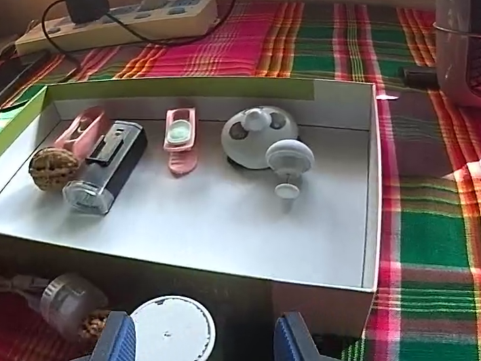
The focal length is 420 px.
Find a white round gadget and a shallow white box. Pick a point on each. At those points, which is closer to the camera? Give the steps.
White round gadget: pixel (250, 129), depth ≈ 23.5 cm
Shallow white box: pixel (212, 233), depth ≈ 21.2 cm
Depths: 21.2 < 23.5
Closer: shallow white box
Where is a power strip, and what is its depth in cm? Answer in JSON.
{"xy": [190, 16], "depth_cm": 39.9}
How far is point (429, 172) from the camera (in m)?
0.217
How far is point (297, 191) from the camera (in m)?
0.213
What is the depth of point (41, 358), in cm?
17.6
